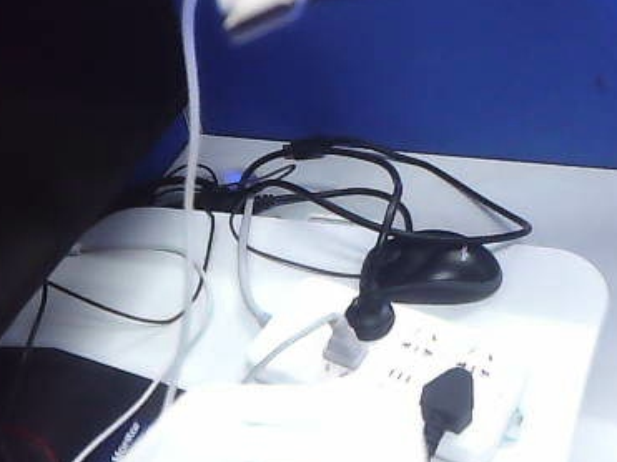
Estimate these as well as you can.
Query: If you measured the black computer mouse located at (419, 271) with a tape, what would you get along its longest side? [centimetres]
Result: Around 9.7 centimetres, longest side.
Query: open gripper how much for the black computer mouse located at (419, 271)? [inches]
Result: Approximately 1.8 inches.
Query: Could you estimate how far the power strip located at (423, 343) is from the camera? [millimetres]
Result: Roughly 531 millimetres.
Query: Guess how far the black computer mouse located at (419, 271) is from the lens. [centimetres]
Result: Roughly 58.2 centimetres from the viewpoint.
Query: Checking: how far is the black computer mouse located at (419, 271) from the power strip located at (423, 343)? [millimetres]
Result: The distance is about 72 millimetres.
